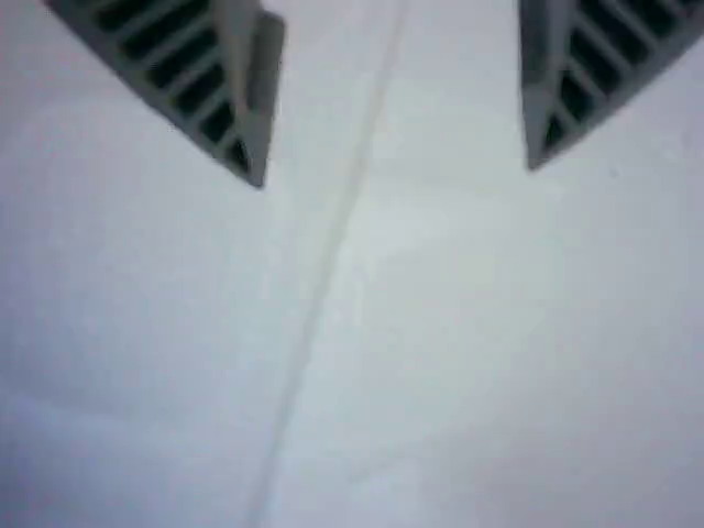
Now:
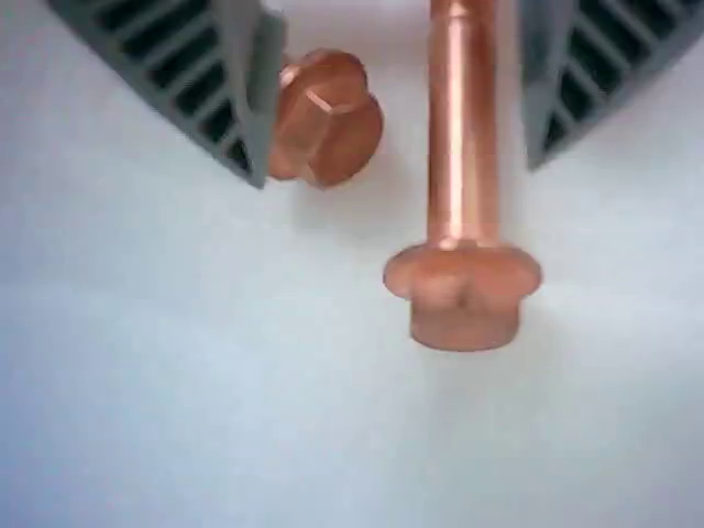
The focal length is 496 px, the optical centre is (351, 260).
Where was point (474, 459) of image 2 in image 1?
out of view
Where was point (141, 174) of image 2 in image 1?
out of view
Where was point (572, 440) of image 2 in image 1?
out of view
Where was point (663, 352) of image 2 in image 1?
out of view
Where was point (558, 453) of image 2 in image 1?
out of view
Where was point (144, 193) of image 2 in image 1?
out of view
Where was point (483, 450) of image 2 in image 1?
out of view
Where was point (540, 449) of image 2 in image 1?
out of view
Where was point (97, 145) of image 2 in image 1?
out of view
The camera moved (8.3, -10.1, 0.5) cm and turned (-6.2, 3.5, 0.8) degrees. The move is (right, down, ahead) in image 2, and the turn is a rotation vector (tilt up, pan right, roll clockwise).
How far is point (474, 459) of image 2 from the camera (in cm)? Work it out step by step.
Same point in image 1: out of view, so can't triangulate
Depth by eye ≈ 19.0 cm
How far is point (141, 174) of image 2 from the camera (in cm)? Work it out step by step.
Same point in image 1: out of view, so can't triangulate
Depth by eye ≈ 15.7 cm
